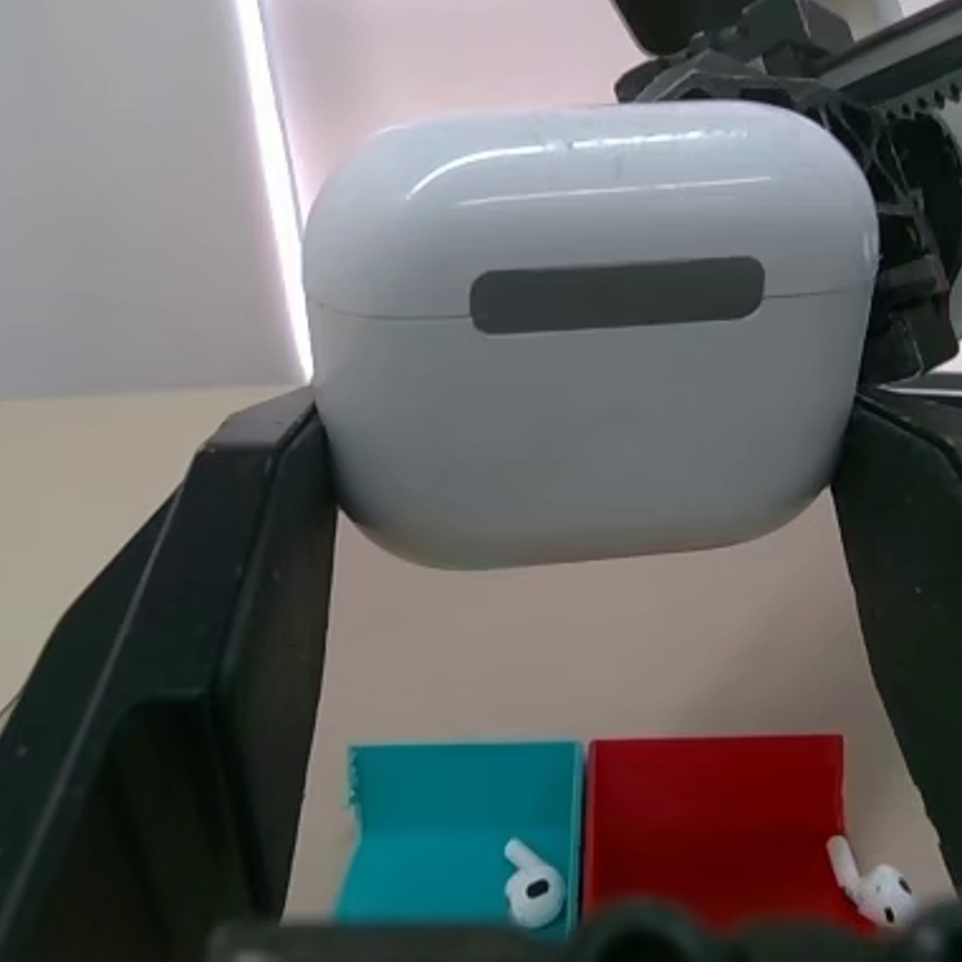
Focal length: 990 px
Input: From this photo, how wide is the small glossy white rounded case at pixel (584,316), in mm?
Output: 49mm
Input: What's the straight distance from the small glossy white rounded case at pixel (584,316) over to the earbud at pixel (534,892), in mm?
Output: 232mm
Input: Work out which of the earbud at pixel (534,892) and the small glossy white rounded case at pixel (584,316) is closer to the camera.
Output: the small glossy white rounded case
